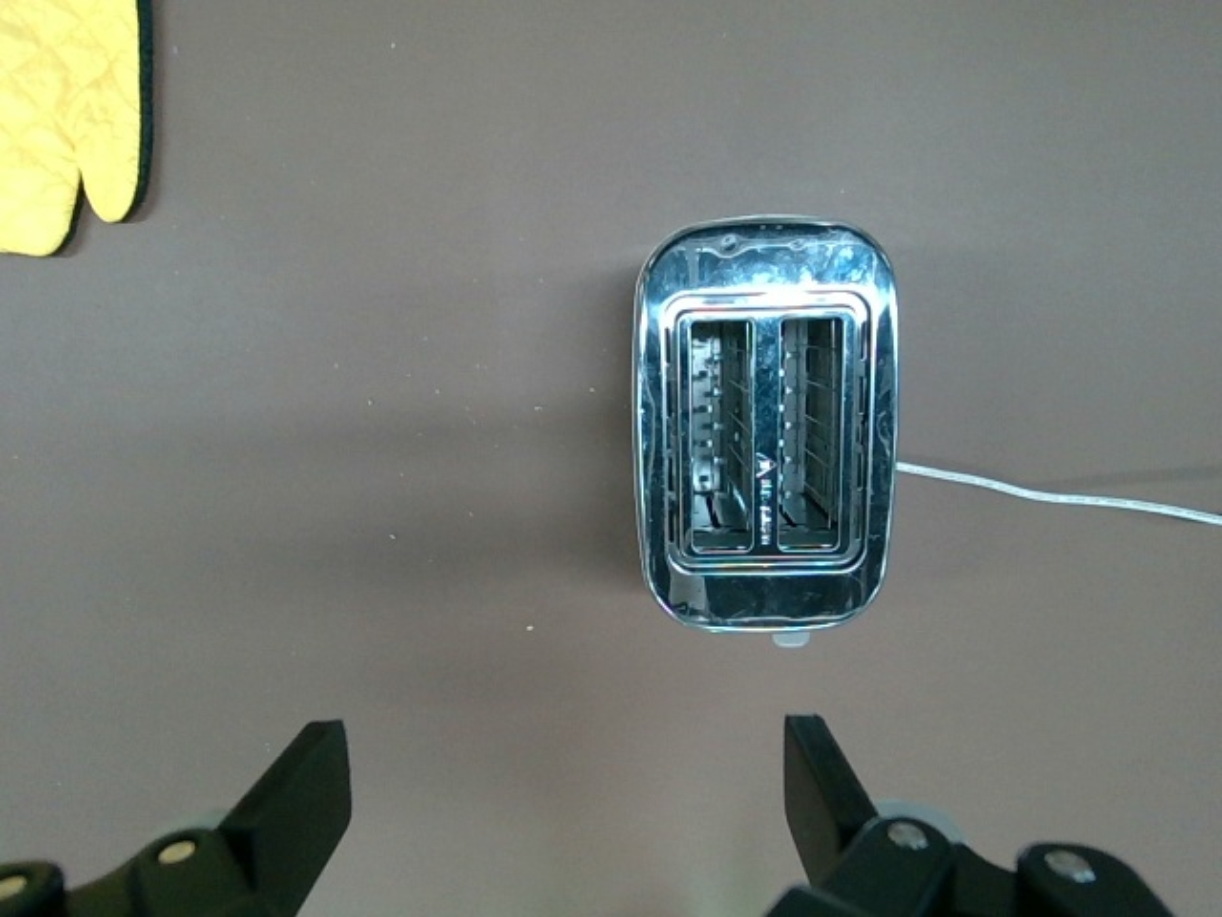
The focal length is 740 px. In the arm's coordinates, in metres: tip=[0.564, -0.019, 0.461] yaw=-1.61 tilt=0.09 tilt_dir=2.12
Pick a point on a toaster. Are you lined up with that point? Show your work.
Toaster: at (764, 426)
Where the gripper would land: (638, 442)
Error right in the picture ≈ 0.081 m
Error up in the picture ≈ 0.033 m
Picture right, in the arm's axes = (cos(yaw), sin(yaw)) = (cos(-1.61), sin(-1.61)) = (-0.039, -0.999)
Picture up, in the arm's axes = (-sin(yaw), cos(yaw)) = (0.999, -0.039)
Move = error right × picture right + error up × picture up = 0.081 × (-0.039, -0.999) + 0.033 × (0.999, -0.039) = (0.030, -0.082) m
New position = tip + move = (0.564, -0.019) + (0.030, -0.082) = (0.594, -0.101) m
Length of the move = √(0.030² + (-0.082)²) = 0.087 m
Lined up (within 0.02 m)? 0.087 ≥ 0.02, so no
